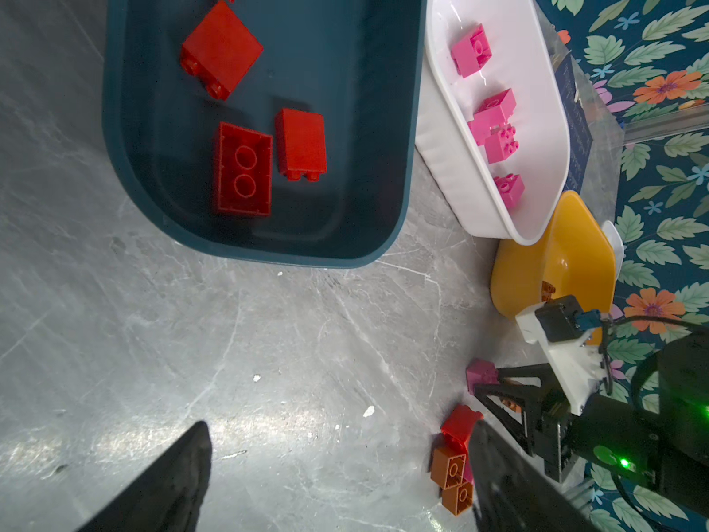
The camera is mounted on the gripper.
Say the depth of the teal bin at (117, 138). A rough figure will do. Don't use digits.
Four inches
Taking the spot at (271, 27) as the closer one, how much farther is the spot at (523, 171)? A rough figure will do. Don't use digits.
Six inches
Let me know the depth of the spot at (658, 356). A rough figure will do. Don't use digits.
Eight inches
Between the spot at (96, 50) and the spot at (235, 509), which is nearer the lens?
The spot at (96, 50)
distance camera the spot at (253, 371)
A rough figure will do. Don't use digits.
Eight inches
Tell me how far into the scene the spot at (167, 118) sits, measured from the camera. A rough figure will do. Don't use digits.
Seven inches
